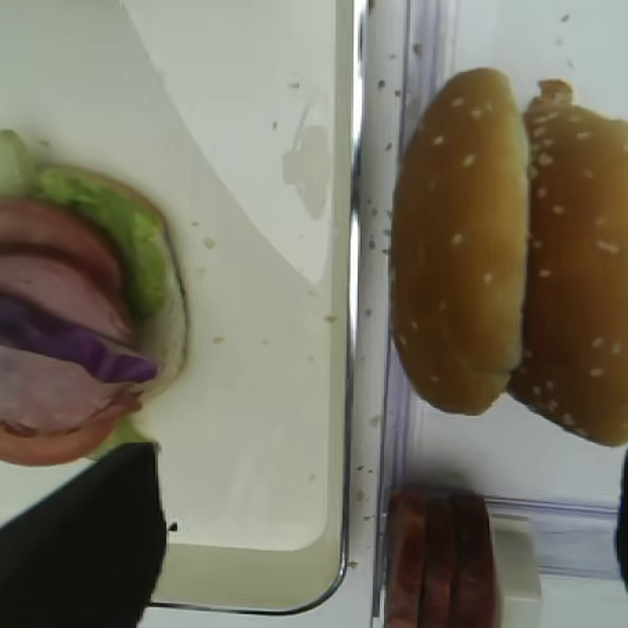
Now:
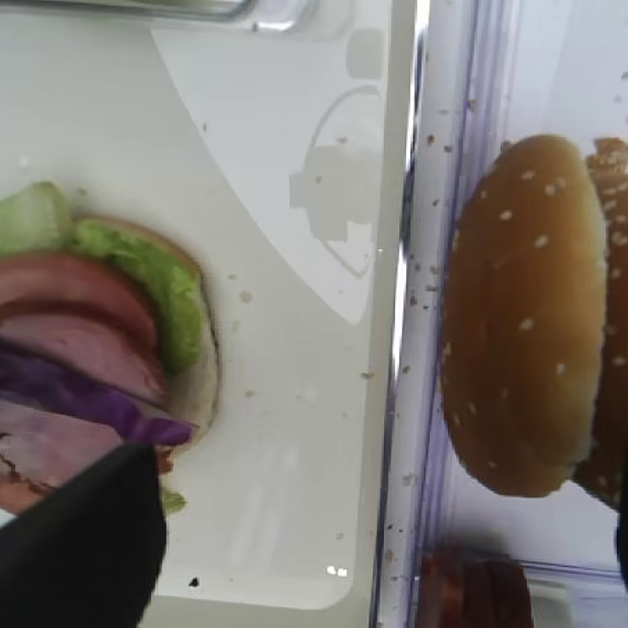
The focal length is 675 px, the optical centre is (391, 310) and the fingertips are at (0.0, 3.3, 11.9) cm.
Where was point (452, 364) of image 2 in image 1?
[397, 288]
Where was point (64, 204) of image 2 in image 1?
[26, 153]
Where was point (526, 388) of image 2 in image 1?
[459, 299]
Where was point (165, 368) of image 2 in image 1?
[132, 311]
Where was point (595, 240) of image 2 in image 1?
[517, 156]
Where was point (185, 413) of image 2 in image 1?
[155, 357]
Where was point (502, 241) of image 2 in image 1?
[435, 165]
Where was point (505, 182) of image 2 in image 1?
[437, 110]
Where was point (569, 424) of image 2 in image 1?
[497, 331]
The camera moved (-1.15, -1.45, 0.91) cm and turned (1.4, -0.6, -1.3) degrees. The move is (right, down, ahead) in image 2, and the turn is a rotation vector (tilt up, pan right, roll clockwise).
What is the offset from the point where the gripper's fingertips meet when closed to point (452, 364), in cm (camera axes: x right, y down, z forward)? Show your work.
In image 1: (397, 288)
Lens distortion: small
Corrected for the turn = (397, 288) rotated by (-1.4, 0.6, 1.3) degrees = (404, 305)
Parallax in y = 305 − 364 = -59 px
Pixels from centre = 305 − 310 = -5 px
Depth = (focal length × move down − pixels from centre × move ahead) ÷ parallax = (675 × (-1.45) − (-5) × 0.91) ÷ (-59) = (-978.75 − (-4.55)) ÷ (-59) = -974.2 ÷ (-59) = 16.5 cm
Right of the camera = (x − centre x) × depth ÷ focal length = (452 − 391) × 16.5 ÷ 675 = 1.5 cm
Down from the camera = (y − centre y) × depth ÷ focal length = (364 − 310) × 16.5 ÷ 675 = 1.3 cm
Offset = (right, down, depth) − fingertips = (1.5, 1.3, 16.5) − (0.0, 3.3, 11.9) = (1.5, -2.0, 4.6) cm
Between the fingers? no
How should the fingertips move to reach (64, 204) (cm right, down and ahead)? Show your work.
In image 1: (26, 153)
Lens distortion: small
Corrected for the turn = (26, 153) rotated by (-1.4, 0.6, 1.3) degrees = (40, 163)
Parallax in y = 163 − 204 = -41 px
Pixels from centre = 163 − 310 = -147 px
Depth = (focal length × move down − pixels from centre × move ahead) ÷ parallax = (675 × (-1.45) − (-147) × 0.91) ÷ (-41) = (-978.75 − (-133.77)) ÷ (-41) = -844.98 ÷ (-41) = 20.6 cm
Right of the camera = (x − centre x) × depth ÷ focal length = (64 − 391) × 20.6 ÷ 675 = -10.0 cm
Down from the camera = (y − centre y) × depth ÷ focal length = (204 − 310) × 20.6 ÷ 675 = -3.2 cm
Offset = (right, down, depth) − fingertips = (-10.0, -3.2, 20.6) − (0.0, 3.3, 11.9) = (-10.0, -6.5, 8.7) cm
Between the fingers? no
